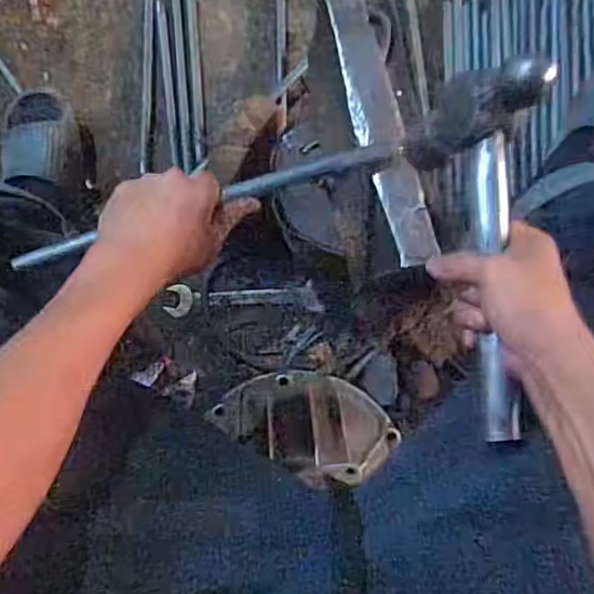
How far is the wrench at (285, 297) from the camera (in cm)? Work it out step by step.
Opposite edges: (161, 300), (320, 300)
True size parallel to the image plane ≈ 22.7 cm
Size in the image = 320 - 161 = 159 px
Focal length ≈ 620 px
Depth = focal length · true size / size in the image = 620 · 22.7 / 159 = 88.5 cm
